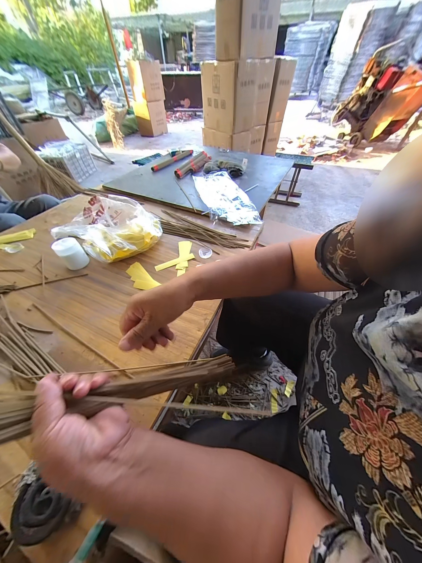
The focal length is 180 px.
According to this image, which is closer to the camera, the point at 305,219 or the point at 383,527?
the point at 383,527

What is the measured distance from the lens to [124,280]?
46.2cm

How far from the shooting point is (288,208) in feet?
4.774

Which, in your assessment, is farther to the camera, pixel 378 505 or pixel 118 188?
pixel 118 188

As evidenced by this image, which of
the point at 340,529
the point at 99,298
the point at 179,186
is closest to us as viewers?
the point at 340,529

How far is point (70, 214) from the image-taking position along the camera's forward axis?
67.2 cm

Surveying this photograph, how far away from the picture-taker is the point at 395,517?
0.360ft

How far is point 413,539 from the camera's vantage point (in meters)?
0.100

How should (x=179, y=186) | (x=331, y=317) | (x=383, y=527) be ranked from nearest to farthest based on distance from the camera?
1. (x=383, y=527)
2. (x=331, y=317)
3. (x=179, y=186)

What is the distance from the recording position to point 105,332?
0.370 m

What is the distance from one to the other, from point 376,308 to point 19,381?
52.0 cm

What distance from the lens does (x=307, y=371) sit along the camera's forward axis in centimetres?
24.5

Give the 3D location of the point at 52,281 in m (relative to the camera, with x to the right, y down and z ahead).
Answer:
(-0.401, 0.001, 0.457)

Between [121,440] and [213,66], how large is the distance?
2.244m

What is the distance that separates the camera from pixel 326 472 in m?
0.160

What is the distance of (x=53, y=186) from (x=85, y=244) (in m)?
1.667

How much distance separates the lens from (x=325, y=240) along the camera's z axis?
0.790ft

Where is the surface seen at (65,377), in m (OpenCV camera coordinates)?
(-0.155, 0.102, 0.191)

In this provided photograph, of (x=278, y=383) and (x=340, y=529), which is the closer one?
(x=340, y=529)

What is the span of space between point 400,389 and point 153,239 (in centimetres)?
52.9

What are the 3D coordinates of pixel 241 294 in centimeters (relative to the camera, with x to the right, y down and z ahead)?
(5.1, 2.2, 29.9)

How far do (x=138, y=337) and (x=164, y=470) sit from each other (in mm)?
131

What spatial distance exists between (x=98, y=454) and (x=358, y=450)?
21.6cm
